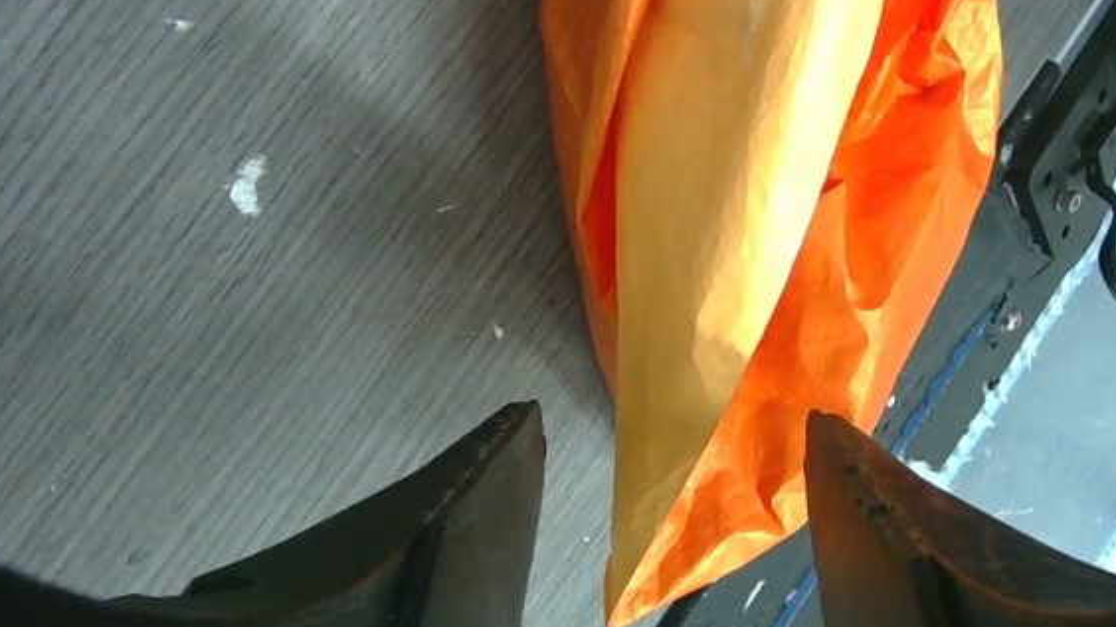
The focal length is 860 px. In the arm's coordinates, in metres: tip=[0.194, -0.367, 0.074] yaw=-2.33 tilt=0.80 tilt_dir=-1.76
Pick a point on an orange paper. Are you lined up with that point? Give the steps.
Orange paper: at (768, 20)
Going straight down, the gripper lands at: (666, 416)
Gap right in the picture: about 0.013 m
Gap up in the picture: about 0.066 m
Picture right, in the arm's axes = (cos(yaw), sin(yaw)) = (cos(-2.33), sin(-2.33)) = (-0.688, -0.725)
Picture up, in the arm's axes = (-sin(yaw), cos(yaw)) = (0.725, -0.688)
Move = gap right * picture right + gap up * picture up = 0.013 * (-0.688, -0.725) + 0.066 * (0.725, -0.688) = (0.039, -0.055) m
Goal = tip + move = (0.194, -0.367) + (0.039, -0.055) = (0.233, -0.422) m
Distance to move = sqrt(0.039^2 + (-0.055)^2) = 0.067 m
Lined up (within 0.02 m)? 0.067 >= 0.02, so no
